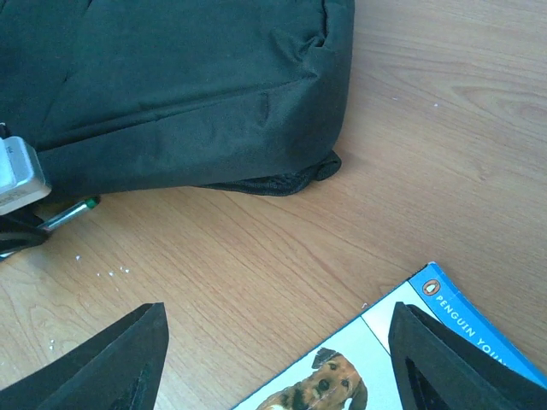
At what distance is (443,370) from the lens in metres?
0.065

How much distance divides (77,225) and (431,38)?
0.395m

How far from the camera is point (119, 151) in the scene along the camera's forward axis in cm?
26.8

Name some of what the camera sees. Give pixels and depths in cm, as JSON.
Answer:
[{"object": "book", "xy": [383, 375], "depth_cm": 21.3}]

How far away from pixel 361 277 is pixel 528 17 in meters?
0.305

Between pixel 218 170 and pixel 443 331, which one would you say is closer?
pixel 443 331

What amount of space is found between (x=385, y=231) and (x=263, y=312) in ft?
0.365

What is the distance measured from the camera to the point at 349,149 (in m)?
0.297

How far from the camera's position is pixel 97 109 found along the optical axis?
306 mm

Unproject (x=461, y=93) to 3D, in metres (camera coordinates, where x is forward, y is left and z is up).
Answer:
(0.298, -0.169, 0.100)

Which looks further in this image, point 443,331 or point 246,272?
point 246,272

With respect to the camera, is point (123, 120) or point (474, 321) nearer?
point (474, 321)

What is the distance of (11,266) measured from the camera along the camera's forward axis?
315 mm

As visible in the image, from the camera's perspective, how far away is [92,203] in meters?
0.319

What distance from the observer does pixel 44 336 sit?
27.7cm

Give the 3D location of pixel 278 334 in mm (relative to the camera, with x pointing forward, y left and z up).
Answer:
(241, -3, -94)

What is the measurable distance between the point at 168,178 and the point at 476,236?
0.232 meters

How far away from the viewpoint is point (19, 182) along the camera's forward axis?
214 mm
